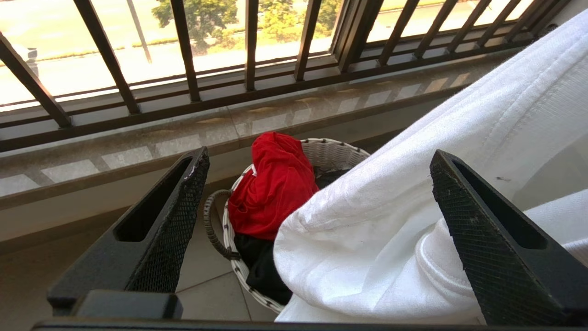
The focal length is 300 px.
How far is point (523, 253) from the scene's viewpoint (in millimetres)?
72

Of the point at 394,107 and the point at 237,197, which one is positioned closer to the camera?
the point at 237,197

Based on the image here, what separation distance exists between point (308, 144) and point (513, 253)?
592 mm

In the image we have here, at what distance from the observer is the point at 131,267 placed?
0.217ft

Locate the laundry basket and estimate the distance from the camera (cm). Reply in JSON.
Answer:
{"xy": [330, 151], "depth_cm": 68.3}

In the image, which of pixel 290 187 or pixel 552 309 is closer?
pixel 552 309

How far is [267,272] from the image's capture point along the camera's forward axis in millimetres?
503

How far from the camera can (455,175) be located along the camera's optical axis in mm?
101

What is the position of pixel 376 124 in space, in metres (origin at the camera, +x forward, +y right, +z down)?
(0.954, 0.263, -0.140)

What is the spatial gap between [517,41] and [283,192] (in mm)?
1010

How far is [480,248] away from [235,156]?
691 mm

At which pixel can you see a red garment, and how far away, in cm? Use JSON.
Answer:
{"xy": [271, 184], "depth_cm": 55.7}

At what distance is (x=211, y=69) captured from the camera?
0.64 m

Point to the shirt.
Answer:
[413,207]

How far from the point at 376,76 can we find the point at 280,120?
34.7 centimetres

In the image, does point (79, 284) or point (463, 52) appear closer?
point (79, 284)

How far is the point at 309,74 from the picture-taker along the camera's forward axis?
0.76 m

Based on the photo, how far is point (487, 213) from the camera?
0.273 ft

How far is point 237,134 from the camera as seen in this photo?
0.70 metres

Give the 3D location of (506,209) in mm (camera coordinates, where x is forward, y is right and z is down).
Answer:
(87, 63, 12)
